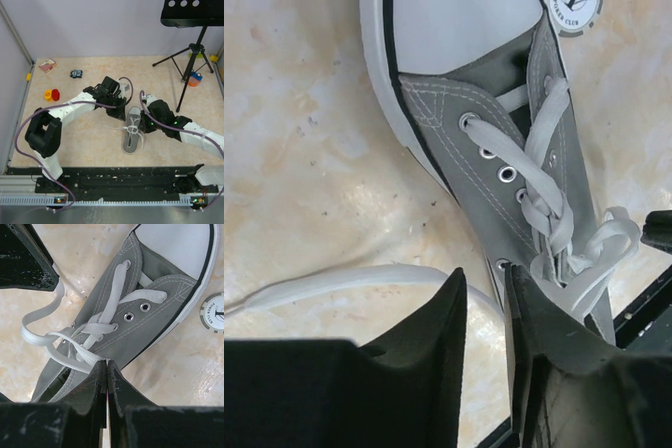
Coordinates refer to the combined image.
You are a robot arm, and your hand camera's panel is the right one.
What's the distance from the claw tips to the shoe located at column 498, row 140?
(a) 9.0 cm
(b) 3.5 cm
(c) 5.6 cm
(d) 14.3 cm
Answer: (c) 5.6 cm
